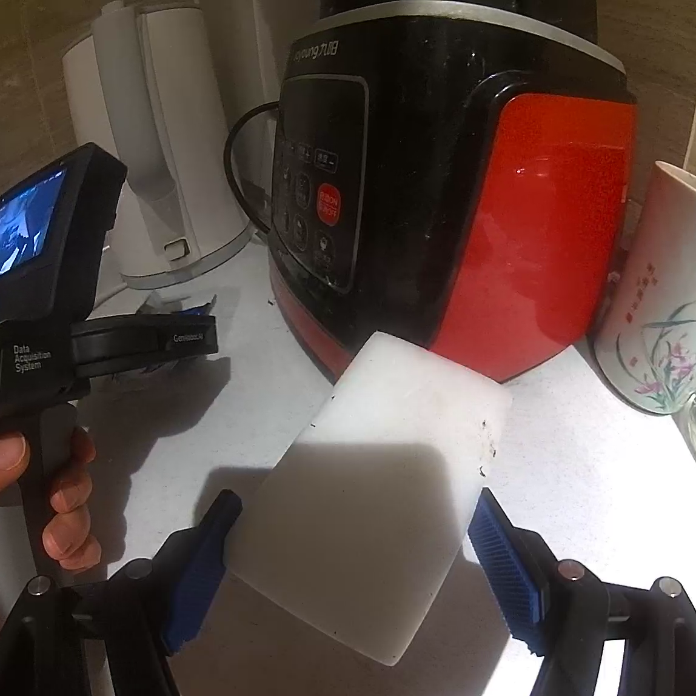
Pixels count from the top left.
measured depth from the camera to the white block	0.105 metres
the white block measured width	0.058 metres
